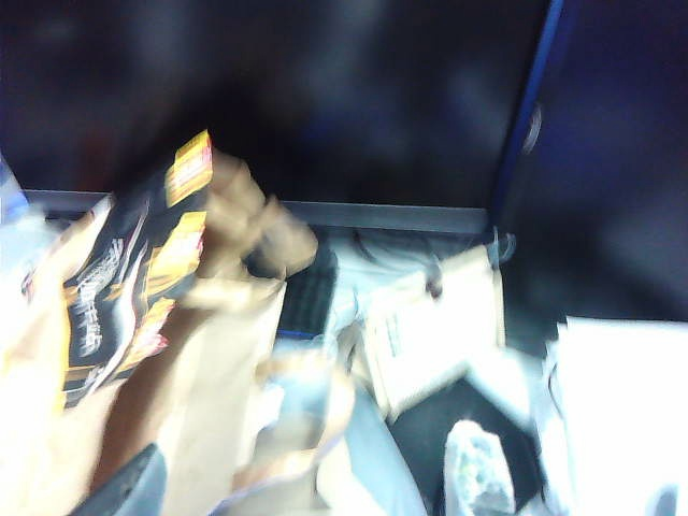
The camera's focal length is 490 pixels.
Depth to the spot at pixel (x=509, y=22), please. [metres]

0.475

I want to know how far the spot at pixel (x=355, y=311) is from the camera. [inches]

21.5

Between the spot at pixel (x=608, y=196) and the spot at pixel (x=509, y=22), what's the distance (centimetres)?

20.1

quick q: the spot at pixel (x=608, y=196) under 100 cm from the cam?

yes

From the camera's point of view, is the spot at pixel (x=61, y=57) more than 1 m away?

no

